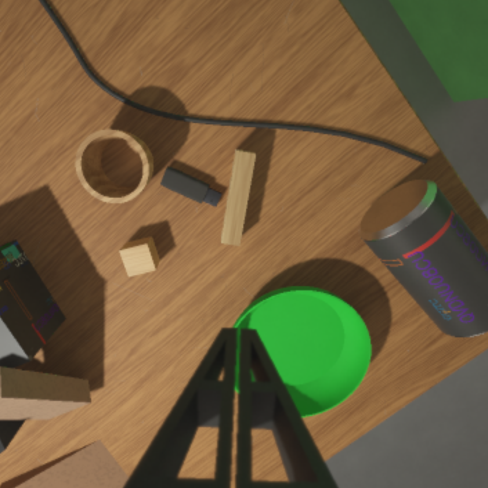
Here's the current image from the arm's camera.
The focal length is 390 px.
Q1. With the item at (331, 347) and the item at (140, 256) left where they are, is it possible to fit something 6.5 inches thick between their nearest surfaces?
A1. No.

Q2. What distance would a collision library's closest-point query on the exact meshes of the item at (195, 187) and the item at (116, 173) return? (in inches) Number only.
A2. 0.3

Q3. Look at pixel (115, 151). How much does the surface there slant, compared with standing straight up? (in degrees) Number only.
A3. 89

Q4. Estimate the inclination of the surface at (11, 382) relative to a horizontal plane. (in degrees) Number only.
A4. 90

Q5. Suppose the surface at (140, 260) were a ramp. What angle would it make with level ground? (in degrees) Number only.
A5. 0

